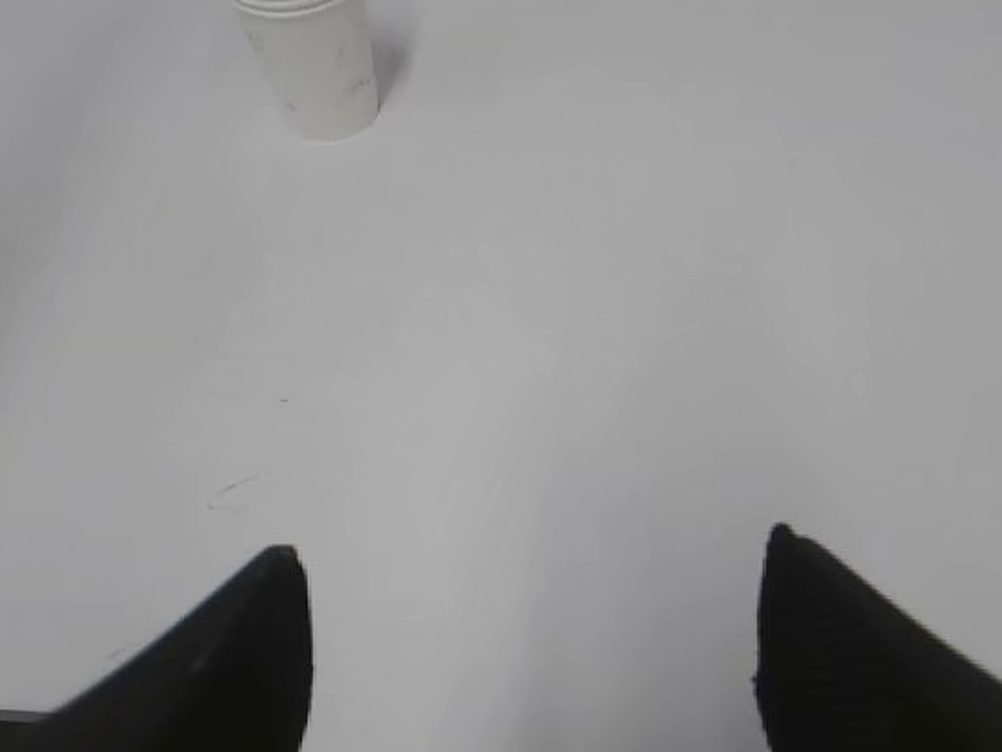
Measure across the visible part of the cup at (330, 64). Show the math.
True size: about 5.9 cm
Opposite edges: (265, 72), (373, 59)
Size in the image = sqrt((373 - 265)^2 + (72 - 59)^2) = 109 px
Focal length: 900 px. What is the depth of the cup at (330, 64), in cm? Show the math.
Depth = focal length * true size / size in the image = 900 * 5.9 / 109 = 48.7 cm
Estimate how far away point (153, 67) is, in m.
0.548
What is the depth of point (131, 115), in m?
0.523
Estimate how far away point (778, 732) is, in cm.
11.4
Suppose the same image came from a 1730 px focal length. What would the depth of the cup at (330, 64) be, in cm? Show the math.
Depth = focal length * true size / size in the image = 1730 * 5.9 / 109 = 93.6 cm
